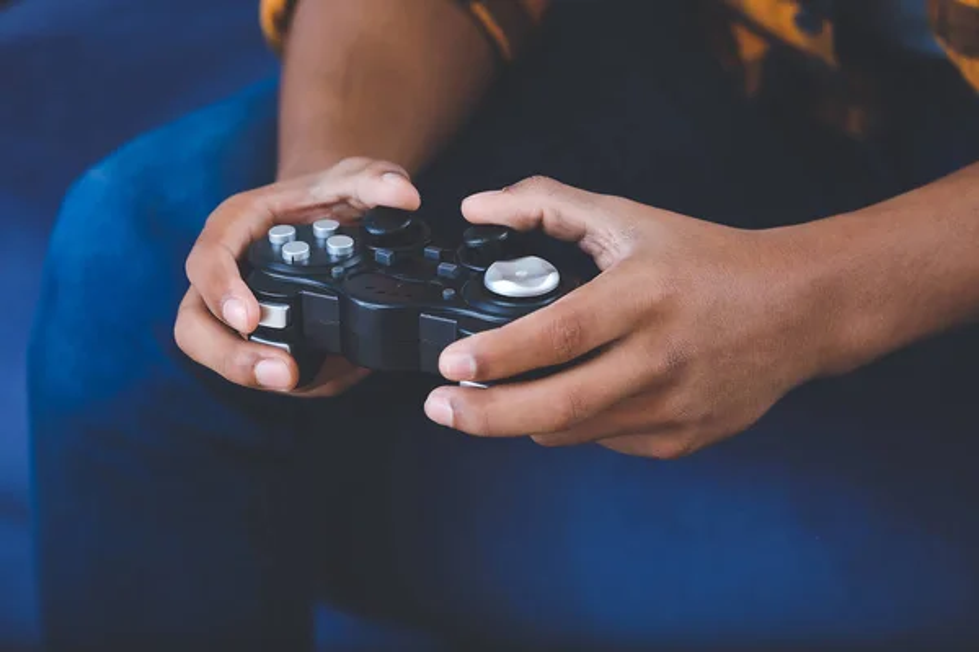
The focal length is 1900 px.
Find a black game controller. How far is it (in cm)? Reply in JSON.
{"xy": [390, 290], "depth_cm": 77.0}
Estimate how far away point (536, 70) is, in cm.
104.9
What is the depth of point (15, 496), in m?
1.08
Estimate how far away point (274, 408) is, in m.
0.86
